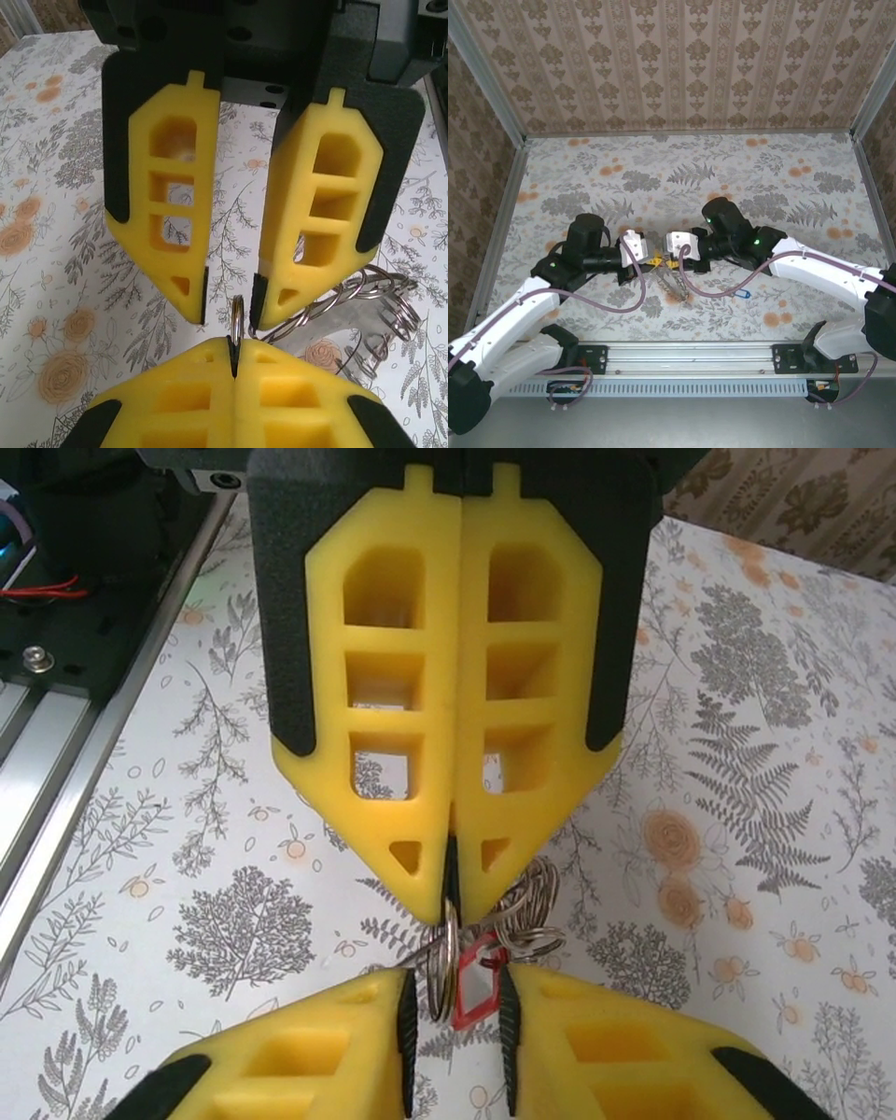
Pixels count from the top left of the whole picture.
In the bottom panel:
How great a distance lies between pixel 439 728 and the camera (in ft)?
0.25

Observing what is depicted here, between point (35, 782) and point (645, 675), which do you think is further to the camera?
point (645, 675)

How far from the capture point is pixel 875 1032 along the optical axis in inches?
12.07

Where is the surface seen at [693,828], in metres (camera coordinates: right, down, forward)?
(0.154, 0.028, 0.346)

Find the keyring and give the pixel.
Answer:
[445,939]

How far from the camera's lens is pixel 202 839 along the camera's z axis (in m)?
0.27

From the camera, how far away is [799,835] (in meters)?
0.37

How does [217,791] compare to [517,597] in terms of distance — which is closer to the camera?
[517,597]

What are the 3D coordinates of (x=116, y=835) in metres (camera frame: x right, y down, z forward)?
(-0.160, 0.025, 0.259)

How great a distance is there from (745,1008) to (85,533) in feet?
1.43

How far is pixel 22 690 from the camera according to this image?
11.14 inches

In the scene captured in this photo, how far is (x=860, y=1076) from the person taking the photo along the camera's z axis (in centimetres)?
29.2

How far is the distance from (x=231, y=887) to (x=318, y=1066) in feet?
0.68

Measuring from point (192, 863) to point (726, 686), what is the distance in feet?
1.28

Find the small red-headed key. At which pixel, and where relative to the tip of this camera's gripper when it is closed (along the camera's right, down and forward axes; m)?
[479, 994], offset (0.012, 0.066, 0.169)

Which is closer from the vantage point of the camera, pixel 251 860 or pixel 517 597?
pixel 517 597

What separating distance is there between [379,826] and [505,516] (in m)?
0.05

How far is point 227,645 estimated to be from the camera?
0.33 metres

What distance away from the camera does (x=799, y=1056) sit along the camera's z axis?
0.947ft
